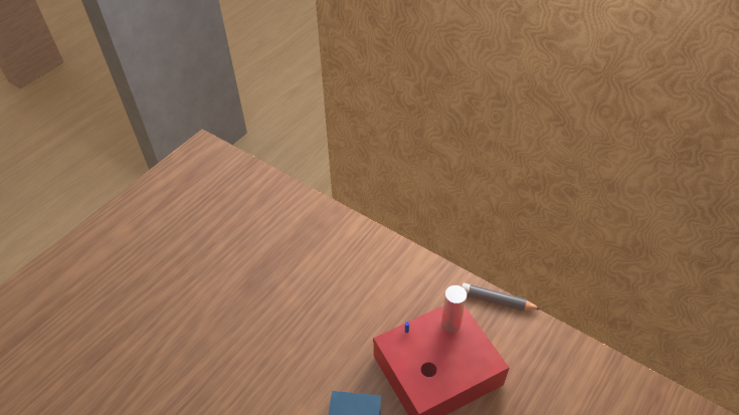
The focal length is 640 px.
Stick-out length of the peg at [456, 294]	7.0 centimetres
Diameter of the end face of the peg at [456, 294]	2.6 centimetres
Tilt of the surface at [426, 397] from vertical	90°
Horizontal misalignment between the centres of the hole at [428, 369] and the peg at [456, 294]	7.3 centimetres
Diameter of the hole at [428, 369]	2.0 centimetres
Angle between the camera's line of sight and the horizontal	49°
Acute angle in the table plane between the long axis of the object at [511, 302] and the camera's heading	71°
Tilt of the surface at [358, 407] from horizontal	0°
